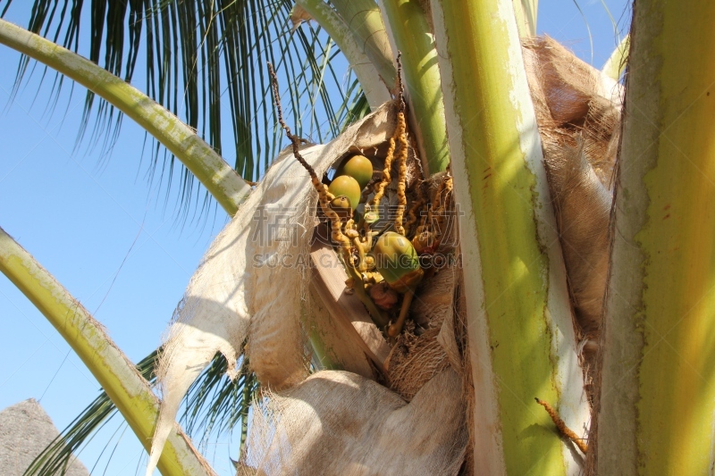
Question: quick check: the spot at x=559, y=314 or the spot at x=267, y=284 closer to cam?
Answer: the spot at x=559, y=314

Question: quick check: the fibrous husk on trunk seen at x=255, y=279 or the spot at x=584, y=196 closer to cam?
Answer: the spot at x=584, y=196

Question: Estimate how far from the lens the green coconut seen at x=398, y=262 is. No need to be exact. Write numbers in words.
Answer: one hundred thirty-five centimetres

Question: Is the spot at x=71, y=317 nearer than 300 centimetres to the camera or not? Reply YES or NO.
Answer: YES

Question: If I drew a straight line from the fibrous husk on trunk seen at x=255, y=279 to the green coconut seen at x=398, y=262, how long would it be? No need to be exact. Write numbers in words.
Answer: twenty-one centimetres

